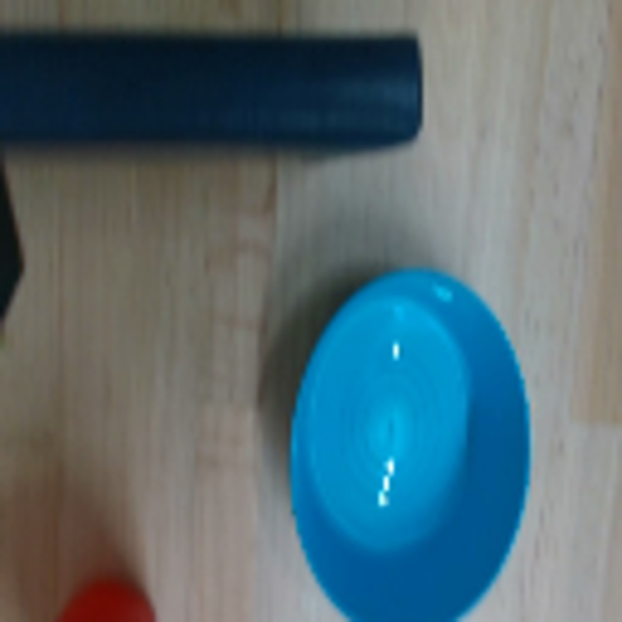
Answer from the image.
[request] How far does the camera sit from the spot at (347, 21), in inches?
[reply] Approx. 12.6 inches
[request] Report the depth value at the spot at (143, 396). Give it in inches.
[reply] Approx. 12.9 inches
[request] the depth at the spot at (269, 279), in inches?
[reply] Approx. 12.9 inches
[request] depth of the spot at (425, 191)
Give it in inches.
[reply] Approx. 13.1 inches
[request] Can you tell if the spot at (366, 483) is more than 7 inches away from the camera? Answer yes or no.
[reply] Yes
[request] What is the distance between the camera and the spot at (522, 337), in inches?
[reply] Approx. 13.4 inches
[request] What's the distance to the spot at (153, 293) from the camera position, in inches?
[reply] Approx. 12.7 inches
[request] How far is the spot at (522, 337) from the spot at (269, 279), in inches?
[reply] Approx. 5.7 inches
